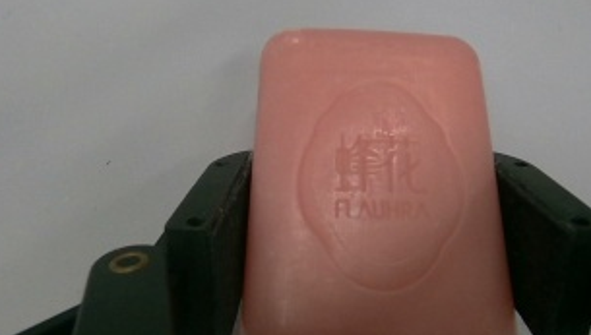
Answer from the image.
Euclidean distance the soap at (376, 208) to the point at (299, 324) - 2cm
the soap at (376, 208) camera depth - 7cm
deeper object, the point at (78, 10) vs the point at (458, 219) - the point at (78, 10)
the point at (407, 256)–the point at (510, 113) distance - 7cm
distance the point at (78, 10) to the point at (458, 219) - 13cm
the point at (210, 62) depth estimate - 12cm
